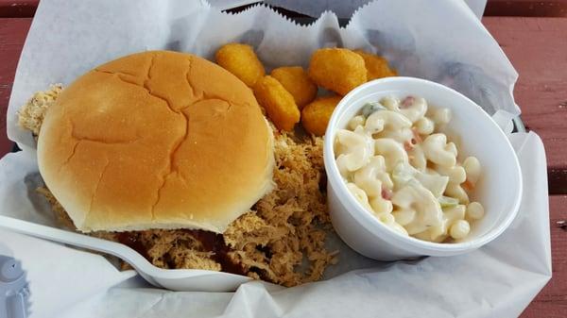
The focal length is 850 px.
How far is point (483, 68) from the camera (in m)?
0.447
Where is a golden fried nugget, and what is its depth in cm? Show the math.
Position in the image: (337, 69)
Edge pixels: (309, 63), (366, 75)
Apparent size = √((366 − 309)² + (75 − 63)²) = 58 px
Real size ≈ 2.9 cm
Distance from the camera = focal length × real size / apparent size = 850 × 2.9 / 58 = 42.5 cm
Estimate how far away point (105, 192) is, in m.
0.359
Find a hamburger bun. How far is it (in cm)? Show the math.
Position in the image: (157, 145)
Edge pixels: (38, 147), (272, 143)
Apparent size = √((272 − 38)² + (147 − 143)²) = 234 px
Real size ≈ 10.2 cm
Distance from the camera = focal length × real size / apparent size = 850 × 10.2 / 234 = 37.1 cm
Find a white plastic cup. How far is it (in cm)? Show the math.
Position in the image: (469, 143)
Edge pixels: (327, 187), (516, 160)
Apparent size = √((516 − 327)² + (187 − 160)²) = 191 px
Real size ≈ 8.8 cm
Distance from the camera = focal length × real size / apparent size = 850 × 8.8 / 191 = 39.2 cm
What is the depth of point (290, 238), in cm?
40.0
